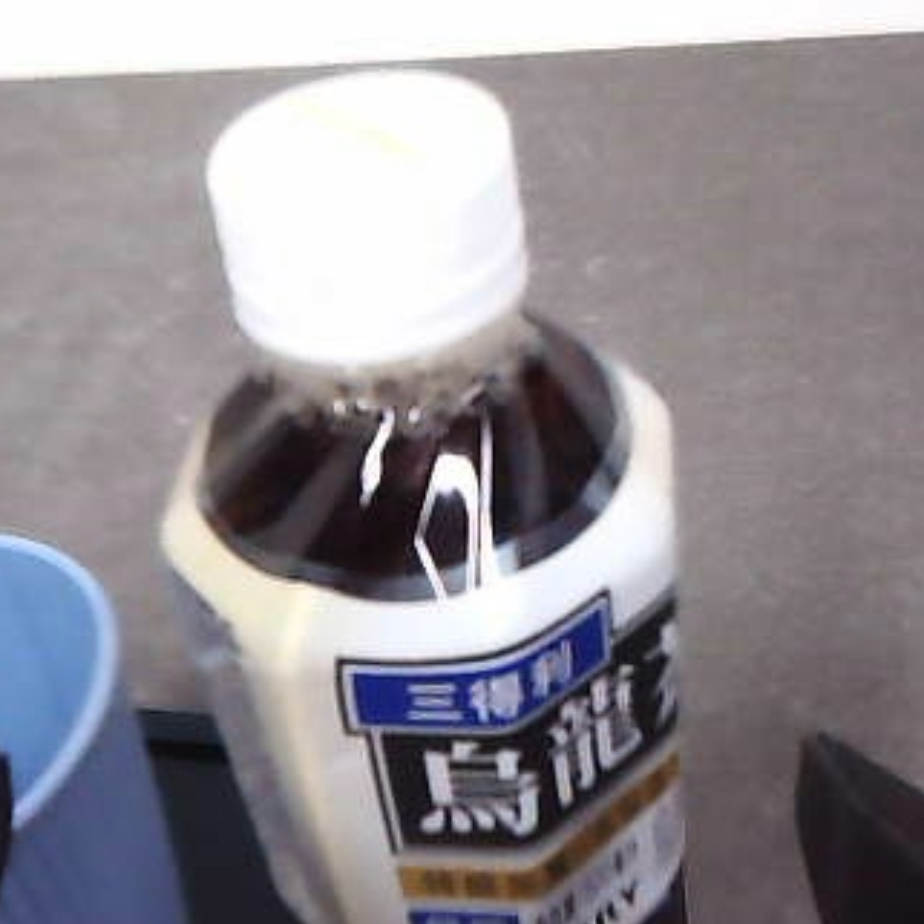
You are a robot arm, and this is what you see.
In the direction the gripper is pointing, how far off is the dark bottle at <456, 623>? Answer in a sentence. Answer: Moving straight along its axis, the tool tip reaches the level of the dark bottle at <456, 623> after 1.4 centimetres.
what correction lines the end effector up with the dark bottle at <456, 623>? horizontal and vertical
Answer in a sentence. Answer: To center the dark bottle at <456, 623> on the tool axis, the gripper moves 0.5 centimetres to the right and 1.0 centimetres up.
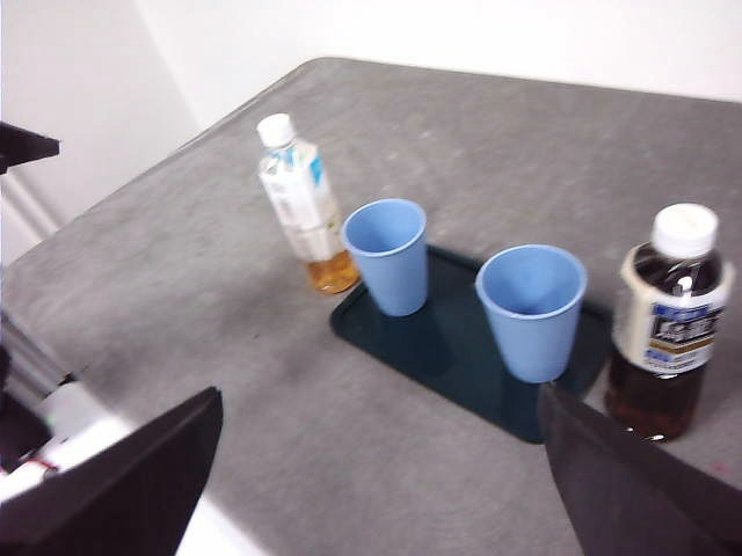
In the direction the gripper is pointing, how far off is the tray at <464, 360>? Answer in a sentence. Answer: Moving straight along its axis, the tool tip reaches the level of the tray at <464, 360> after 33.7 centimetres.
